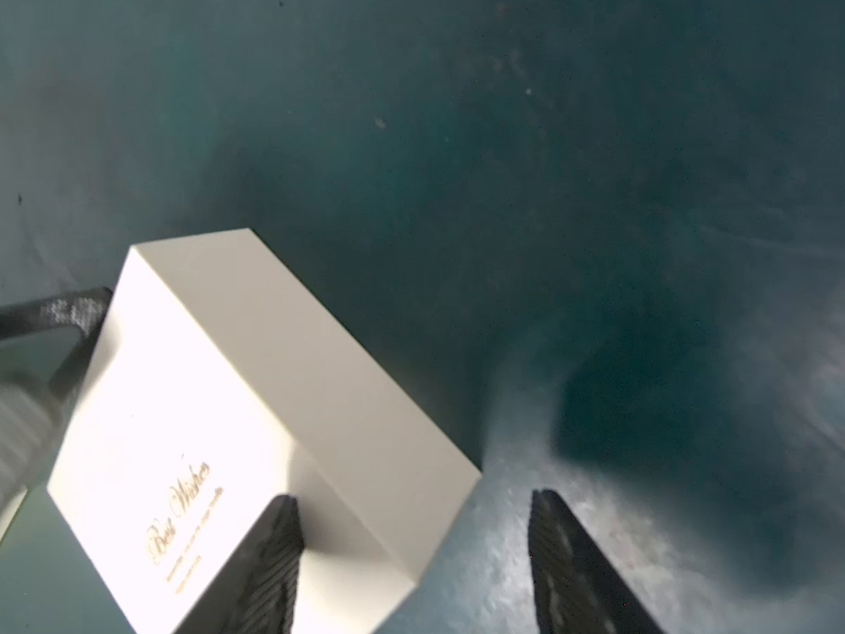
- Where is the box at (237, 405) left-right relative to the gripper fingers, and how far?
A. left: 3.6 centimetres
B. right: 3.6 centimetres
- A.
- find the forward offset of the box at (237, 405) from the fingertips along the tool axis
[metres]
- 0.015 metres.
